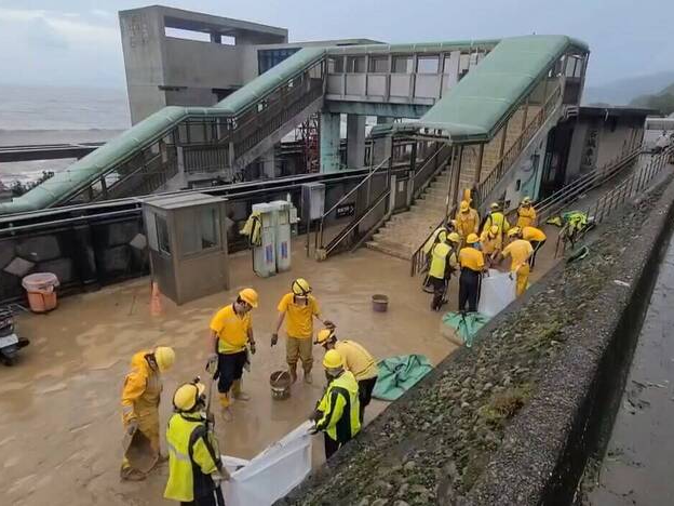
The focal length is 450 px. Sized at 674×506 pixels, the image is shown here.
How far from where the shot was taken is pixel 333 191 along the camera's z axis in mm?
13877

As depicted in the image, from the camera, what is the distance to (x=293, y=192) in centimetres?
1275

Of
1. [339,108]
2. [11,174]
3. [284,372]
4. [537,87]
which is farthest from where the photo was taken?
[11,174]

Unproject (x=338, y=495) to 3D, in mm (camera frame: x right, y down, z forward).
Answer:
(14, 1696, 3159)

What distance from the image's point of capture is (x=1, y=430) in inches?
221

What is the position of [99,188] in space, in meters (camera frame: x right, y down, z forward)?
(-7.57, -2.06, 14.79)

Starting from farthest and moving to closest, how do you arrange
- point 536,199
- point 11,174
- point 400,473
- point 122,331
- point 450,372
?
1. point 11,174
2. point 536,199
3. point 122,331
4. point 450,372
5. point 400,473

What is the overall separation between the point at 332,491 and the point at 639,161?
2465 centimetres

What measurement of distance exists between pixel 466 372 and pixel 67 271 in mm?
8124

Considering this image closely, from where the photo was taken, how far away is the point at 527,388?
135 inches

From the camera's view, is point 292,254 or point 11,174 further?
point 11,174

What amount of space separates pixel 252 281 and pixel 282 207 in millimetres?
1868

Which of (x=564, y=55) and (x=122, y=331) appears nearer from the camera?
(x=122, y=331)

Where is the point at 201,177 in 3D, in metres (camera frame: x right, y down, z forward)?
(-4.97, -2.77, 16.86)

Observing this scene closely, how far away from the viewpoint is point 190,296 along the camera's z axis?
30.2 ft

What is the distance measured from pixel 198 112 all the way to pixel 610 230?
44.6 ft

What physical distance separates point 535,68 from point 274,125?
10445 millimetres

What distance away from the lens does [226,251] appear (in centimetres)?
953

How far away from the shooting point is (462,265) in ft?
27.0

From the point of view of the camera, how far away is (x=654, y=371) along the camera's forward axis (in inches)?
175

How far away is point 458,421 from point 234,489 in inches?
78.1

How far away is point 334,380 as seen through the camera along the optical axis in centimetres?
436

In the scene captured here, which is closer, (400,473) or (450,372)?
(400,473)
